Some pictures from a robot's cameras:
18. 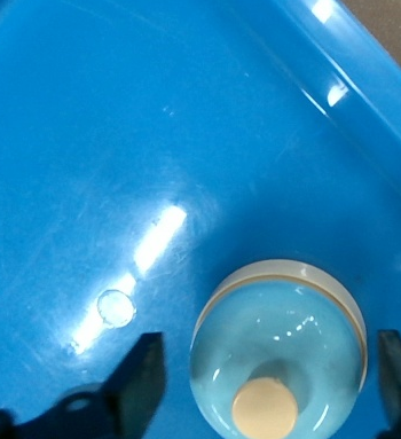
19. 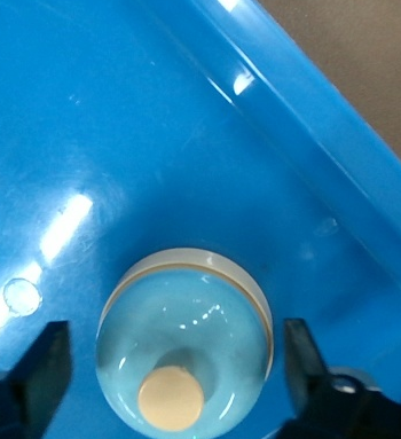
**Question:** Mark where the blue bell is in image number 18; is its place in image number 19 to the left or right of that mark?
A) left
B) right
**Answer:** A) left

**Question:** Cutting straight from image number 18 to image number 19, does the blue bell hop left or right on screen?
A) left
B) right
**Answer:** A) left

